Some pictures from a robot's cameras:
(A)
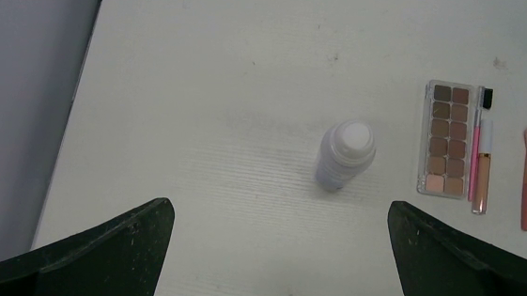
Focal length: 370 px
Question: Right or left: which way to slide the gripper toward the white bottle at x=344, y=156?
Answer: Right.

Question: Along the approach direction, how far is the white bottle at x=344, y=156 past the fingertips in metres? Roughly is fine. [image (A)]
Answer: 0.09 m.

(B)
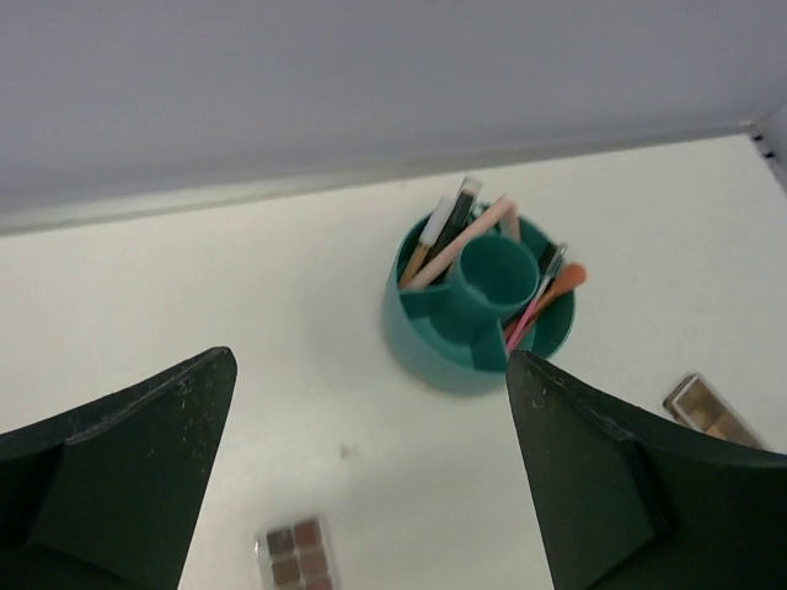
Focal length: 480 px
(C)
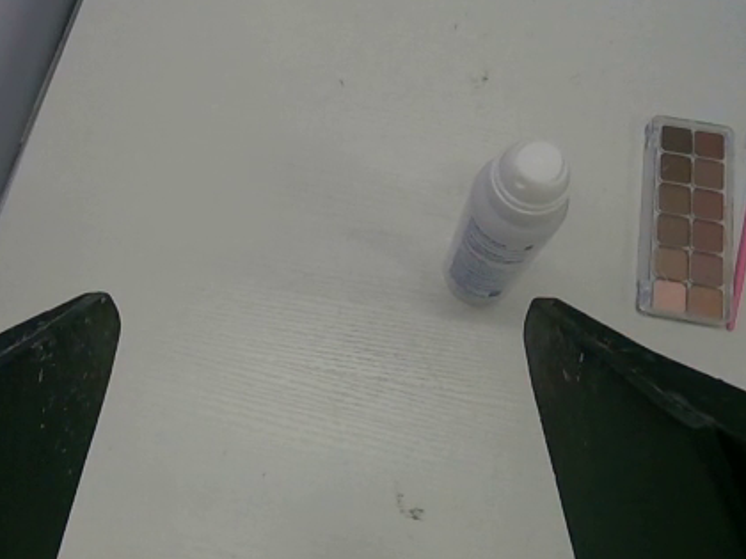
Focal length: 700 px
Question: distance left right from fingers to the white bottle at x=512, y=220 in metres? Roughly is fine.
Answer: 0.07 m right.

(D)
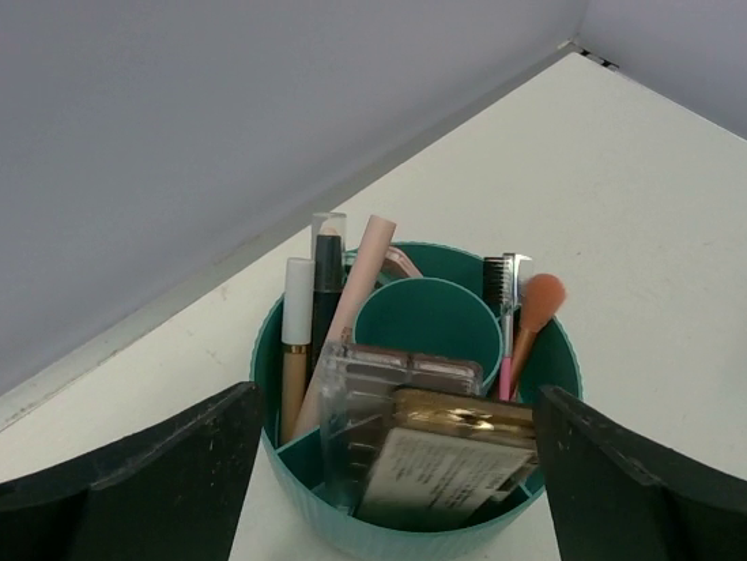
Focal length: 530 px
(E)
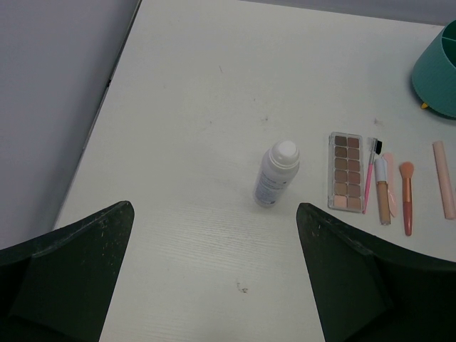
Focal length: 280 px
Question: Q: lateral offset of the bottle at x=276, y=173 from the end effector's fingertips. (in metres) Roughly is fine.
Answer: 0.06 m right.

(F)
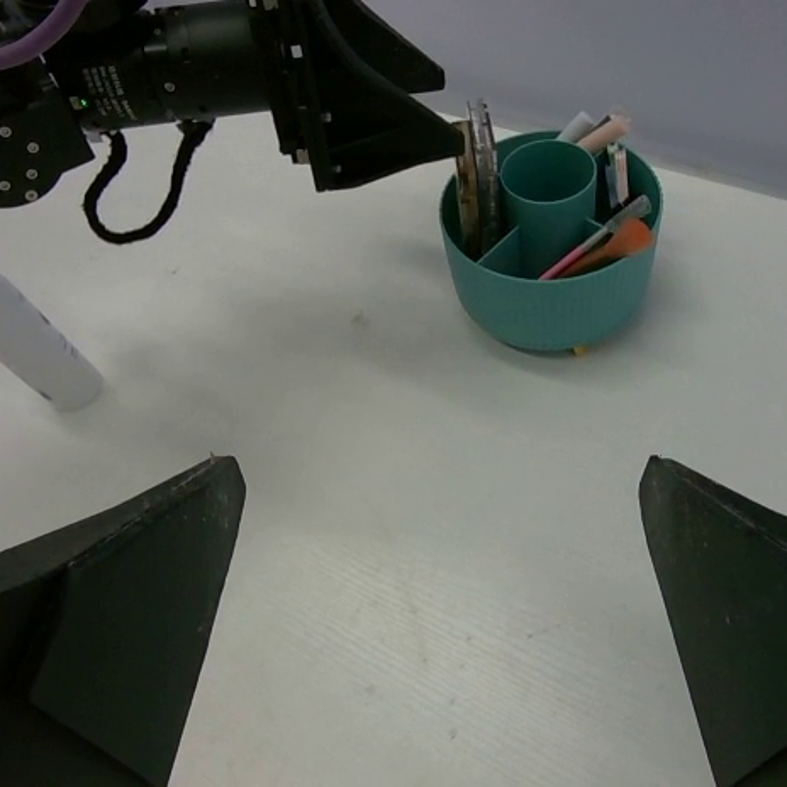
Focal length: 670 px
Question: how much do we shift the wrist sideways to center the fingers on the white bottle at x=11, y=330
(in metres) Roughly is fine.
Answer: 0.29 m left.

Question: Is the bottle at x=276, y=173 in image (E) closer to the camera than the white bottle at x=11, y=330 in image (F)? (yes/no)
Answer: Yes.

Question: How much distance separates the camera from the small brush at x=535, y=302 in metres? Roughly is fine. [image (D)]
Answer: 0.26 m.

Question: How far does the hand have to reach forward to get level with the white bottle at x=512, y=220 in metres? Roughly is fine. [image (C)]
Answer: 0.10 m.

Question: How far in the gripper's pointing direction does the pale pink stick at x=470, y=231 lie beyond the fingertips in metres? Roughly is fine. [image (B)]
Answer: 0.20 m.

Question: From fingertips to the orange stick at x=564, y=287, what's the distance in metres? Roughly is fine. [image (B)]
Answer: 0.27 m.

